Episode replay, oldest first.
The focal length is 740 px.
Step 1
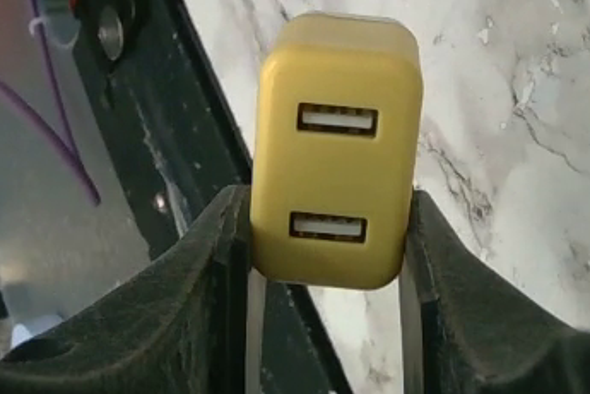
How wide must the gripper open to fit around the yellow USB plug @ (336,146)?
Approx. 2.5 centimeters
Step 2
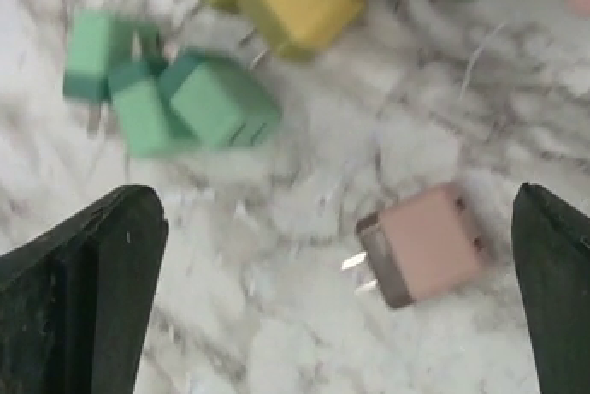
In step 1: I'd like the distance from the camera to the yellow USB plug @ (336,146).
Approx. 11.6 centimeters
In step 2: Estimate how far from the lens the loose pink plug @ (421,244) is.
Approx. 30.5 centimeters
